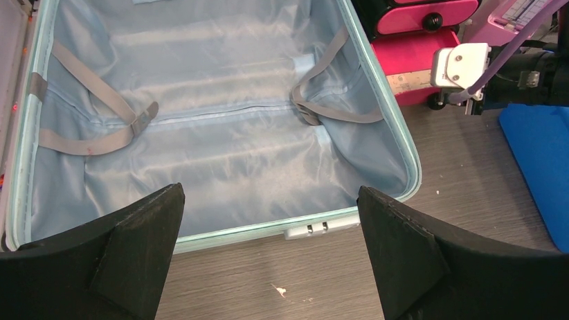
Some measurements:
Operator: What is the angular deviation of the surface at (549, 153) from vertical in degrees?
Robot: 13°
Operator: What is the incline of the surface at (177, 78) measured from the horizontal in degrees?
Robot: 9°
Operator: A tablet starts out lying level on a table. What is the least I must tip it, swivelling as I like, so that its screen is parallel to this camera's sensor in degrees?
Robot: 25°
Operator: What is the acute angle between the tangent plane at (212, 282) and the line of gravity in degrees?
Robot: 90°
